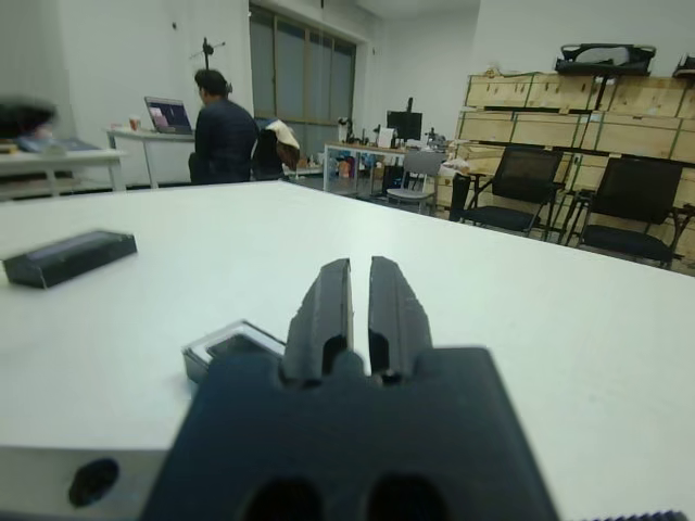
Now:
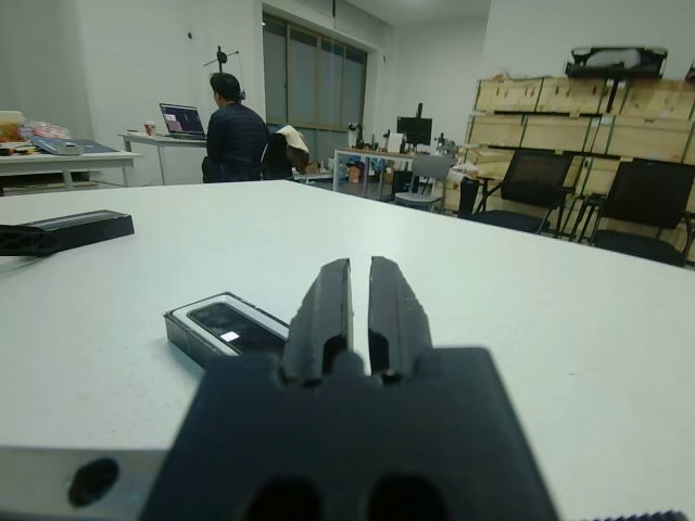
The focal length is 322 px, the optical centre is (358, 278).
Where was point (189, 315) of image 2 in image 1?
[208, 350]
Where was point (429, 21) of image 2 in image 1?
[418, 13]
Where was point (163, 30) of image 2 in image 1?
[147, 22]
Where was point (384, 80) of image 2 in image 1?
[374, 74]
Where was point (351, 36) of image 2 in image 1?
[339, 28]
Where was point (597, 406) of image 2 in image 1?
[620, 434]
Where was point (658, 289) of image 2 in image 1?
[661, 299]
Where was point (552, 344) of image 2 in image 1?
[569, 366]
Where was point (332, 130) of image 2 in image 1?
[322, 124]
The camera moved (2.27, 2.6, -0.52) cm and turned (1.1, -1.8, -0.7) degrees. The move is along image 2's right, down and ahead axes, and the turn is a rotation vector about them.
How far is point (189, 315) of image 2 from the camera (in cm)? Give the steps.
In image 1: (208, 350)
Lens distortion: small
Without the rotation = (208, 350) rotated by (-1.1, 1.8, 0.7) degrees = (219, 354)
Parallax in y = 354 − 315 = 39 px
Pixels from centre = 354 − 278 = 76 px
Depth = (focal length × move down − pixels from centre × move ahead) / parallax = (322 × 2.6 − 76 × (-0.52)) / 39 = (837.2 − (-39.52)) / 39 = 876.72 / 39 = 22.5 cm
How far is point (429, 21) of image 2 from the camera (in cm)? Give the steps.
In image 1: (418, 13)
Lens distortion: small
Without the rotation = (418, 13) rotated by (-1.1, 1.8, 0.7) degrees = (431, 22)
Parallax in x = 431 − 429 = 2 px, too small to triangulate
Depth ≈ 439.6 cm
